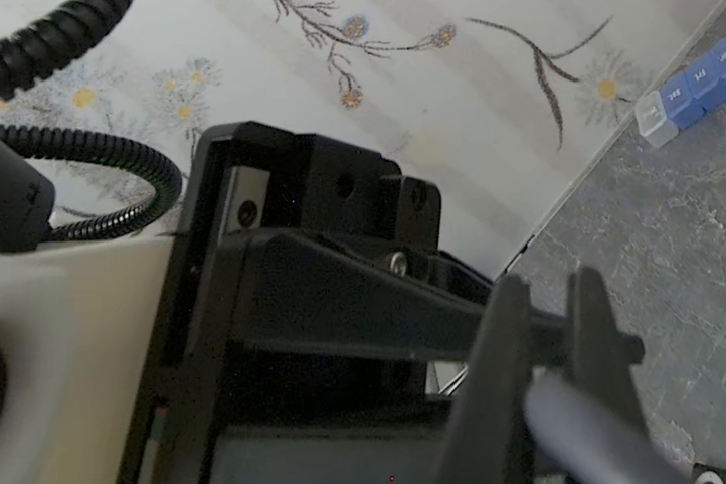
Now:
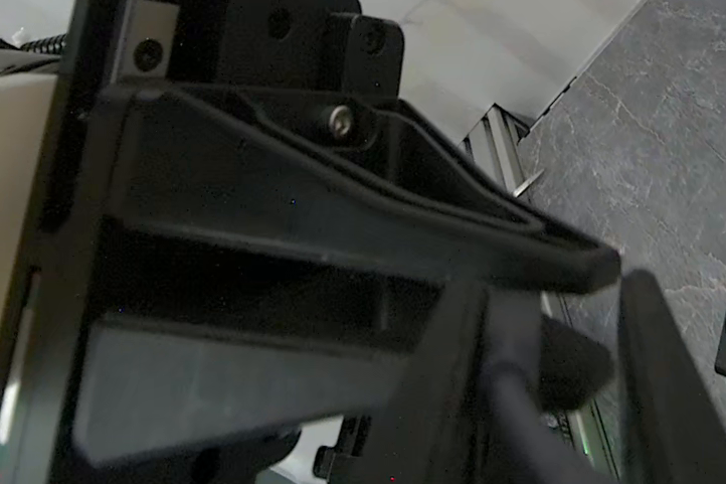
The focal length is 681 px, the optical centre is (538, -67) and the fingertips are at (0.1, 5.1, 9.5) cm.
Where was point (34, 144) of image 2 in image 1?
[156, 295]
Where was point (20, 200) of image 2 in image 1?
[143, 346]
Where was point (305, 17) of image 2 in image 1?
[362, 179]
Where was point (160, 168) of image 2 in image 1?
[277, 295]
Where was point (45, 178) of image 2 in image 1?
[165, 324]
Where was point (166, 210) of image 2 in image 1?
[283, 329]
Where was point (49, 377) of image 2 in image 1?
out of view
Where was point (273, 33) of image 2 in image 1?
[340, 193]
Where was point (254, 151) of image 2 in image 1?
[352, 274]
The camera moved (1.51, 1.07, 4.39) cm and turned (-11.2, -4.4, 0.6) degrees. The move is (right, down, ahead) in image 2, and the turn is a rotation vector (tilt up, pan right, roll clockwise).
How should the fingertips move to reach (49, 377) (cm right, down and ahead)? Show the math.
Match in image 1: out of view, so can't triangulate
Estimated depth ≈ 10.9 cm
Right of the camera ≈ -7.9 cm
Down from the camera ≈ 6.6 cm
Offset = (right, down, depth) − fingertips = (-7.9, 6.6, 10.9) − (0.1, 5.1, 9.5) = (-8.0, 1.5, 1.4) cm
Between the fingers? no
